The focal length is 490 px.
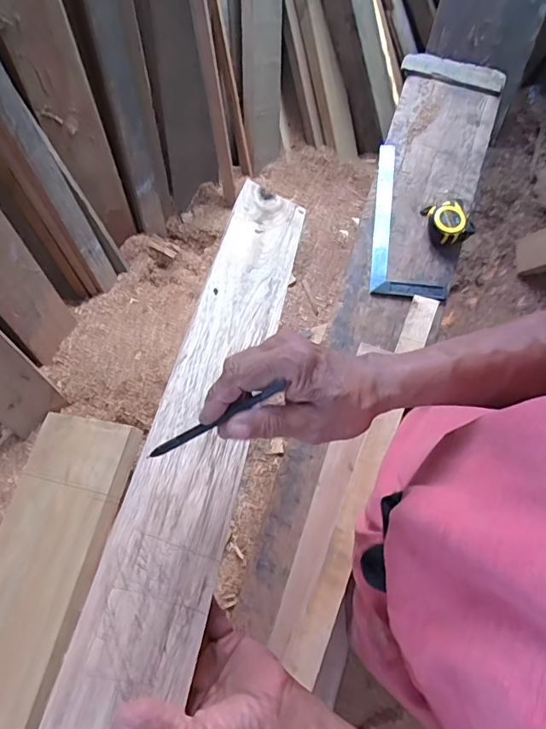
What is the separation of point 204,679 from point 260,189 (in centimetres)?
53.7

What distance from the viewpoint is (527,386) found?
1.344ft

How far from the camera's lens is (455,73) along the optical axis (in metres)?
0.929

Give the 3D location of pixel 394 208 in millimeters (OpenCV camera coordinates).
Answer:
(219, -280, 891)

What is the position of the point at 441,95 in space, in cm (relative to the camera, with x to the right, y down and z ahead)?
(32.1, -51.3, 94.4)

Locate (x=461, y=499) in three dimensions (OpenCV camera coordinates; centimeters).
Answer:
(13.4, 9.6, 35.2)

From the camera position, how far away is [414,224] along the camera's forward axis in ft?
2.882

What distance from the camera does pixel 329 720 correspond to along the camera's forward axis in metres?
0.374

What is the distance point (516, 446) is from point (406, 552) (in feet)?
0.412

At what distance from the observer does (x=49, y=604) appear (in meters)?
0.795

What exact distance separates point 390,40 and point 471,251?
26.52 inches

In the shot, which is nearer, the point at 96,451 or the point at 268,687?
the point at 268,687

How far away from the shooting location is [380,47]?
144.8 centimetres

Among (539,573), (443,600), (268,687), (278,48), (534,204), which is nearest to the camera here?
(539,573)

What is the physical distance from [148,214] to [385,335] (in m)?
0.664

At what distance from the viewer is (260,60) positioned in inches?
47.51

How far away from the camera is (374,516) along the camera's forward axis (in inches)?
20.66

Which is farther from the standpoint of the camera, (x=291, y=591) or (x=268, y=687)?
(x=291, y=591)

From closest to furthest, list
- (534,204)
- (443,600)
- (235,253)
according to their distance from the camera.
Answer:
(443,600), (235,253), (534,204)

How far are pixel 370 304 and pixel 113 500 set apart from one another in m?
0.543

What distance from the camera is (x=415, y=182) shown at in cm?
90.3

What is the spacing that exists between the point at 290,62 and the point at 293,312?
70.7 centimetres

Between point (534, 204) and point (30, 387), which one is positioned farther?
point (534, 204)
